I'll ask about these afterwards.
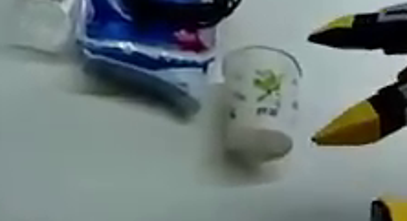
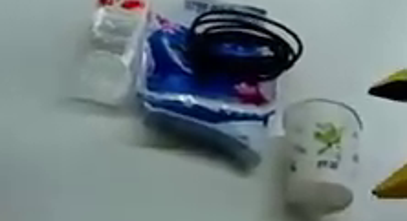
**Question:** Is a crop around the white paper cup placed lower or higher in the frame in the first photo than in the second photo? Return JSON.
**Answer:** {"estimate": "higher"}

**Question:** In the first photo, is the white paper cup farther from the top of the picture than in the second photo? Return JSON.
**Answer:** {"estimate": "no"}

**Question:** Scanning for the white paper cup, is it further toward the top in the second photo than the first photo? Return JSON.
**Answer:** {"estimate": "no"}

